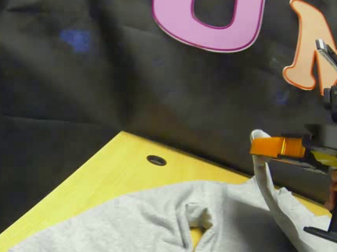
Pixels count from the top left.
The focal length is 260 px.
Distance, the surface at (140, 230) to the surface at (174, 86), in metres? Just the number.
0.449
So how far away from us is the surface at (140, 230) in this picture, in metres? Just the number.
0.352
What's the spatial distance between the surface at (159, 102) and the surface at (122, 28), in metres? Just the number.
0.252
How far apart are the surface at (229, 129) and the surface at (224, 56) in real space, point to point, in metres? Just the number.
0.217
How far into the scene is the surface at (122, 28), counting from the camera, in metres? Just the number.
0.636
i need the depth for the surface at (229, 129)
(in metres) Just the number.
0.693
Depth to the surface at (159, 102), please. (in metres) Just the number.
0.705
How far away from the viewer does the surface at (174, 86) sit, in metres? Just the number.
0.681
